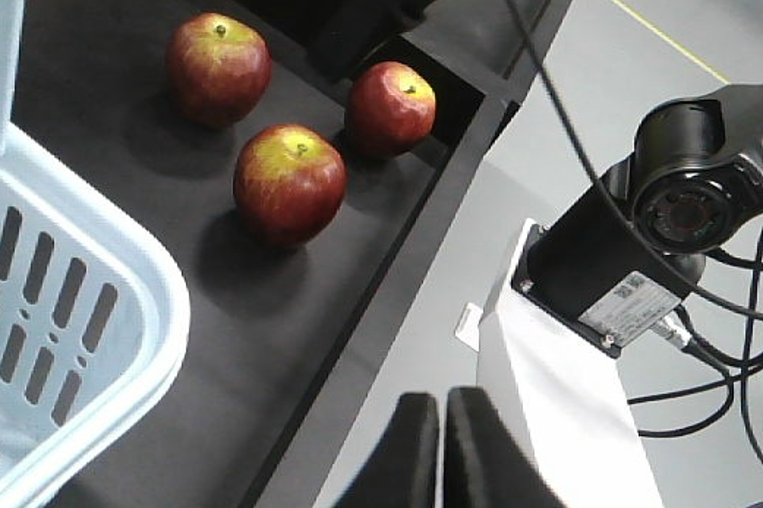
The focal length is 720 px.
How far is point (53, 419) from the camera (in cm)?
35.1
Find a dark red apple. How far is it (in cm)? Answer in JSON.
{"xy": [217, 57], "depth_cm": 51.3}
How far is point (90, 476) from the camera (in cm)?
36.4
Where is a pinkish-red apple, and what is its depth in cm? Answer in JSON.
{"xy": [289, 182], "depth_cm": 47.0}
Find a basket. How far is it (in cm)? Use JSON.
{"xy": [90, 302], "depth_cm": 30.8}
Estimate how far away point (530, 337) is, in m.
0.47
